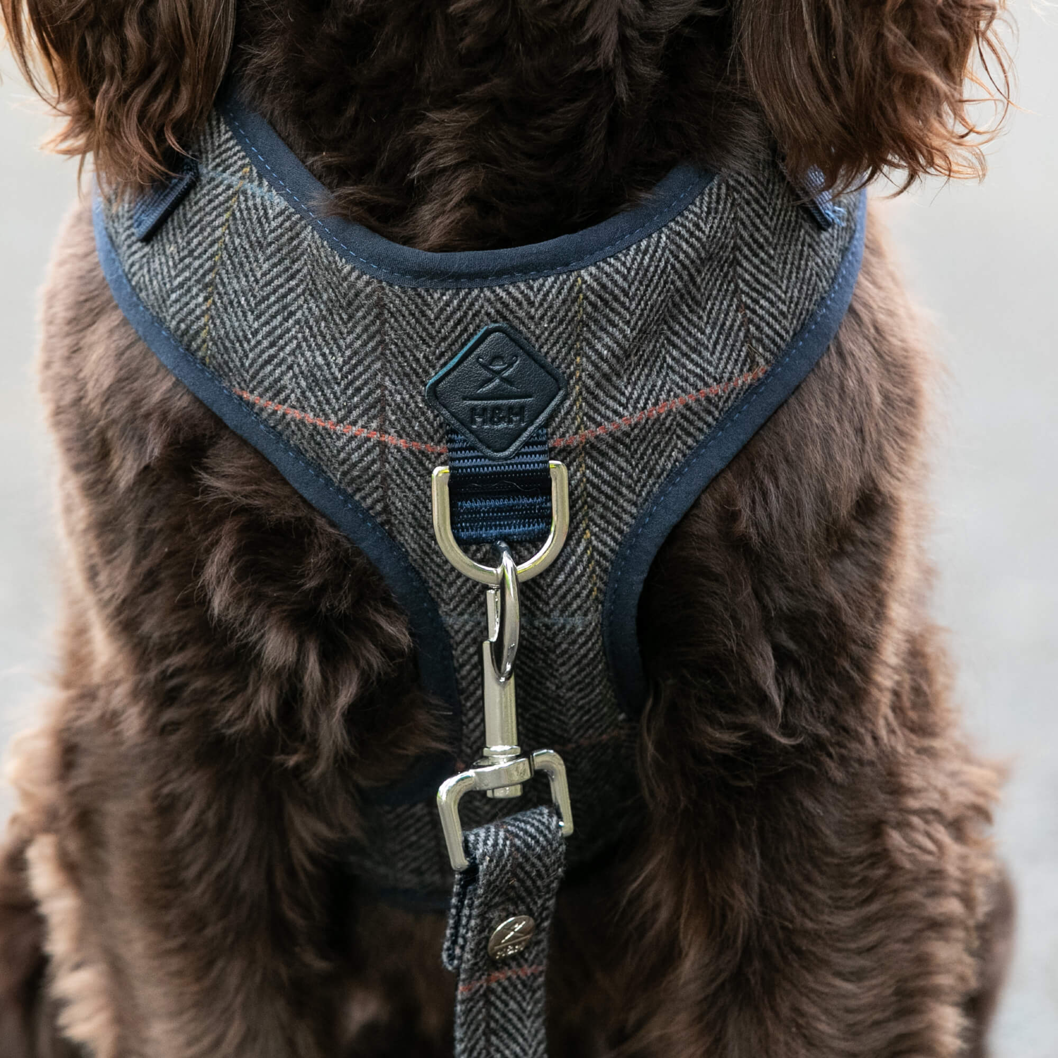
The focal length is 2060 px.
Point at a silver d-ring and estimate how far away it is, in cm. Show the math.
Position in the image: (494, 570)
Opposite edges: (435, 535), (568, 523)
Size in pixels = √((568 - 435)² + (535 - 523)²) = 134 px
True size ≈ 2.8 cm
Distance from the camera = focal length · true size / size in pixels = 2060 · 2.8 / 134 = 43.0 cm
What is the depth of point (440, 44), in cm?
42.4
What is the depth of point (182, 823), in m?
0.471
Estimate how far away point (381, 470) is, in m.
0.433
